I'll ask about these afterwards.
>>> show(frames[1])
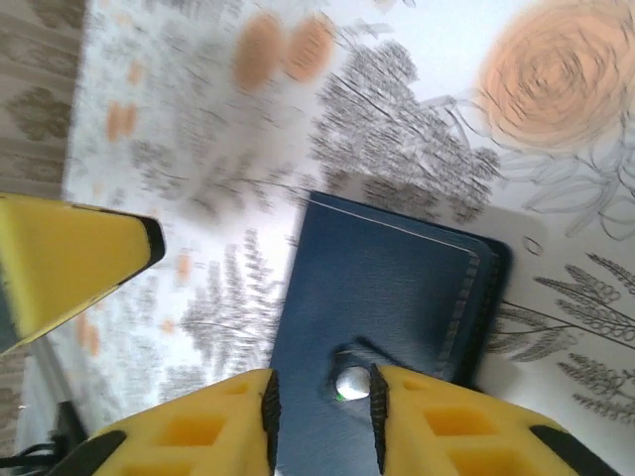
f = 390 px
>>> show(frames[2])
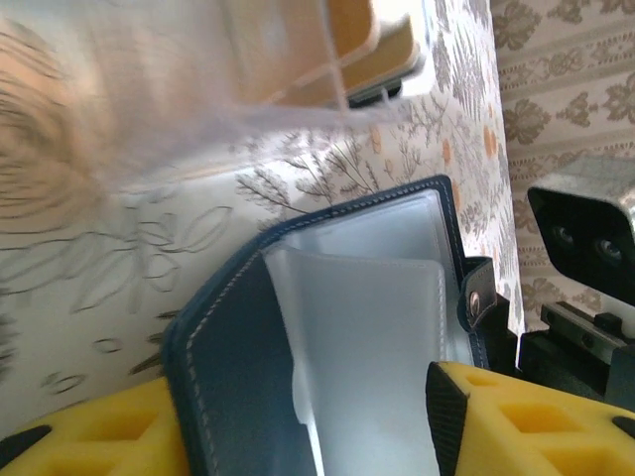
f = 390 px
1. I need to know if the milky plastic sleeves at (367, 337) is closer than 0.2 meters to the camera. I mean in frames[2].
Yes
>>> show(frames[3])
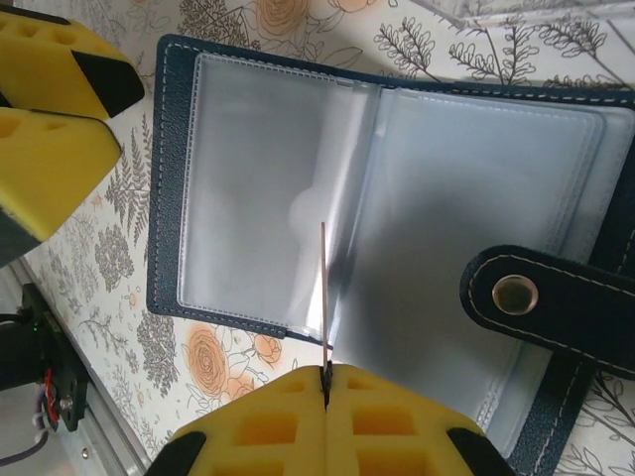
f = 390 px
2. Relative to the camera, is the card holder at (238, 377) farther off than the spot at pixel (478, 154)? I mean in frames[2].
No
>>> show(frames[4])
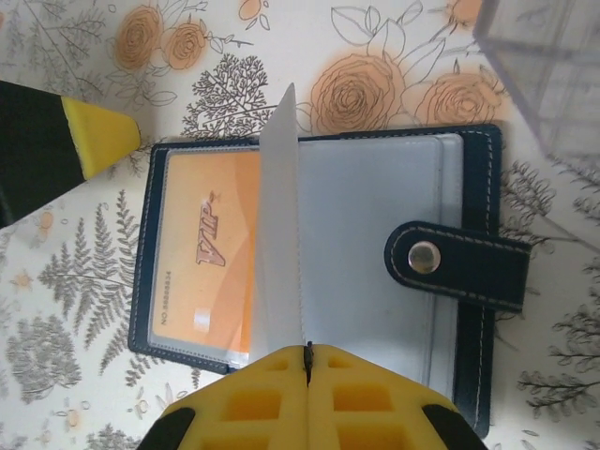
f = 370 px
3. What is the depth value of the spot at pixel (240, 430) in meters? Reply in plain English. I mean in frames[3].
It's about 0.067 meters away.
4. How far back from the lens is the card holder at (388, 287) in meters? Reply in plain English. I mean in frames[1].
0.117 meters, roughly.
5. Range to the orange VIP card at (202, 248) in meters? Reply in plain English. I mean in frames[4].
Estimated at 0.172 meters.
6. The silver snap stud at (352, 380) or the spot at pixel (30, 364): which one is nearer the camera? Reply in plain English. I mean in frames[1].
It looks like the silver snap stud at (352, 380) is nearer.
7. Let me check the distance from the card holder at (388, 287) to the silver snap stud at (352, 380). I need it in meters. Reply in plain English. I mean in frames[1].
Straight line: 0.032 meters.
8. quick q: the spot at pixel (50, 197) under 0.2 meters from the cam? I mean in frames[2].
Yes
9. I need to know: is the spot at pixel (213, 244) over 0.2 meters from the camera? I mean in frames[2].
No
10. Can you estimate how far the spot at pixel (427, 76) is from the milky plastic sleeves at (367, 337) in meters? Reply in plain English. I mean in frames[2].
~0.240 meters
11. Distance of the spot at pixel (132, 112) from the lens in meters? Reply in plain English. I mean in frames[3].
The camera is 0.269 meters from the spot at pixel (132, 112).
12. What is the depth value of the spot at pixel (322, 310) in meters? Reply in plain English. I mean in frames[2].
That's 0.112 meters.
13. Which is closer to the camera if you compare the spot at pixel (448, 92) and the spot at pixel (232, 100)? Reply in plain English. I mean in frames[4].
the spot at pixel (448, 92)
